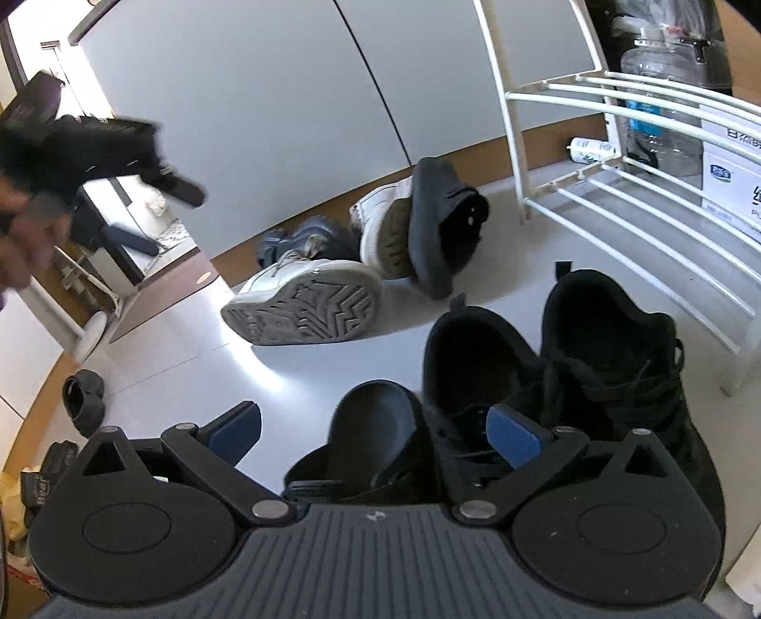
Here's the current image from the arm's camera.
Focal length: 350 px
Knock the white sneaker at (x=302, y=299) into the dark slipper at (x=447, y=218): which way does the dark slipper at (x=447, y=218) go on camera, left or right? Right
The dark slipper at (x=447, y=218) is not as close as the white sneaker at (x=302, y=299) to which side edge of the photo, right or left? Left
